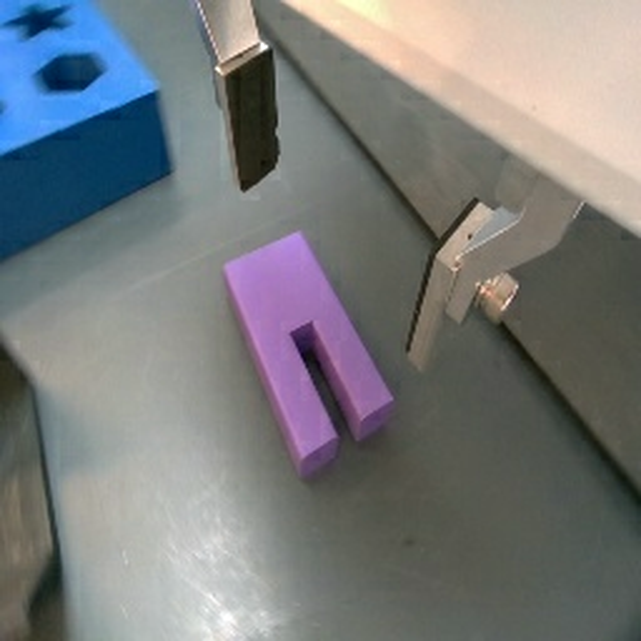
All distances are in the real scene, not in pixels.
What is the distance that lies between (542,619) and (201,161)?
300 mm

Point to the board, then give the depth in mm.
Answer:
(76, 126), 236 mm

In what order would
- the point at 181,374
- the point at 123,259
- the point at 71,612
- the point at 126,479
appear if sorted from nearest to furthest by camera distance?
the point at 71,612, the point at 126,479, the point at 181,374, the point at 123,259

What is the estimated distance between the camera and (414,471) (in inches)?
7.81

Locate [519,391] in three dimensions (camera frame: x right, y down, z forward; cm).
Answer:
(11.9, 3.1, 22.3)

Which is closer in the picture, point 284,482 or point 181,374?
point 284,482

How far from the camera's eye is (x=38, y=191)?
0.788ft

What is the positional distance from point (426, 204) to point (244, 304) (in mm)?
142

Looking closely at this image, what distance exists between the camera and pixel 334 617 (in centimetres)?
16.7

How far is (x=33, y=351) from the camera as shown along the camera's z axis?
0.714 ft

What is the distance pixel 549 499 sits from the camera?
195 millimetres

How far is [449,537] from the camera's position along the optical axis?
18.4 centimetres

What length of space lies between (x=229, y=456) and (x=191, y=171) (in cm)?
17.8

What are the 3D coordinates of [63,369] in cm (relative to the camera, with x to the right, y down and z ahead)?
(-13.8, 2.0, 21.4)

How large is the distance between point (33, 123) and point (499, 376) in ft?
0.98

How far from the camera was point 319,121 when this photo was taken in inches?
13.29

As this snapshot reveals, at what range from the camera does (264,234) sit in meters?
0.27

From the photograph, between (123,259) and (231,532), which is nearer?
(231,532)
